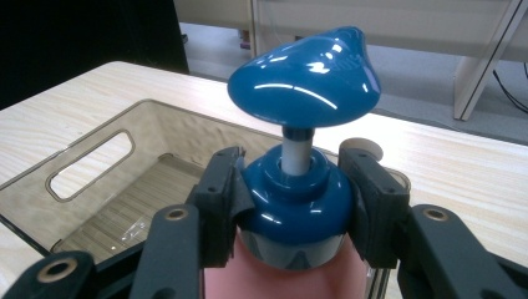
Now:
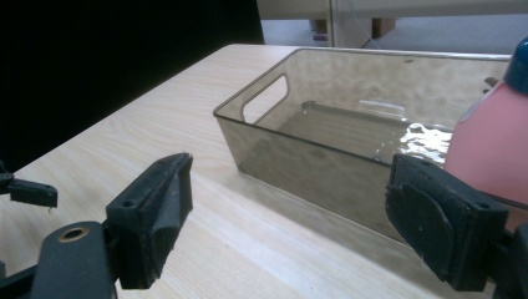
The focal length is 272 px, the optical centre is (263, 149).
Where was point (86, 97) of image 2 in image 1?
out of view
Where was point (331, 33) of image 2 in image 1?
[254, 44]
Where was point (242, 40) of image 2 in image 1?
[157, 44]
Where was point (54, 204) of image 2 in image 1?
out of view
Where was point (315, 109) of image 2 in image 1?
[171, 164]
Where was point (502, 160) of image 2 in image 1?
out of view
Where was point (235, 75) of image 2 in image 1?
[103, 105]
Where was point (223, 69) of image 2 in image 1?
[92, 95]
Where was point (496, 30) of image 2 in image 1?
[395, 58]
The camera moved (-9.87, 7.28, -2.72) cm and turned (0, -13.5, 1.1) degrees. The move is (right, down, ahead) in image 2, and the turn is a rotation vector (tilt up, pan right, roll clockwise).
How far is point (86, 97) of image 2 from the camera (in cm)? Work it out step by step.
Match in image 1: out of view, so can't triangulate
Depth by eye: about 90.2 cm
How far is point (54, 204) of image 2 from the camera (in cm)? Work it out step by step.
Match in image 1: out of view, so can't triangulate
Depth by eye: about 27.6 cm
